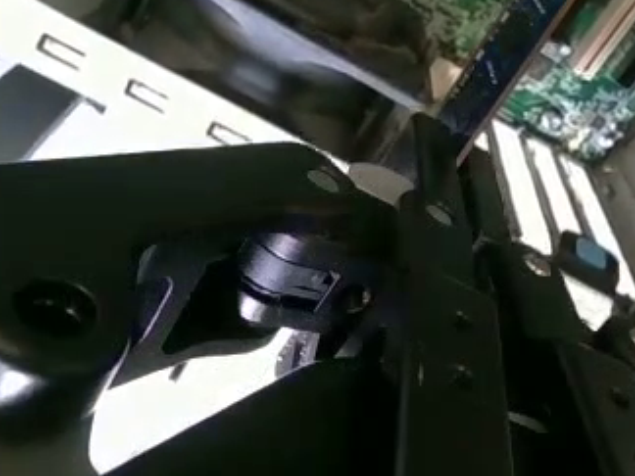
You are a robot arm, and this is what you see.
**Question:** please estimate depth for the surface at (624, 236)
In m, please. Return JSON.
**Answer:** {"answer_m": 0.318}

**Question:** Let me know the depth of the surface at (447, 365). In m, please. Return JSON.
**Answer:** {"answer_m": 0.081}

**Question:** The surface at (471, 93) vs the surface at (573, 428): is the first one farther from the camera? Return JSON.
**Answer:** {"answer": true}

**Question:** Say whether the surface at (455, 435) sits closer to the lens than the surface at (488, 69) does. Return JSON.
**Answer:** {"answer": true}

**Question:** From the camera's point of view, is the surface at (439, 134) more than 0.3 m away? Return JSON.
**Answer:** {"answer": false}

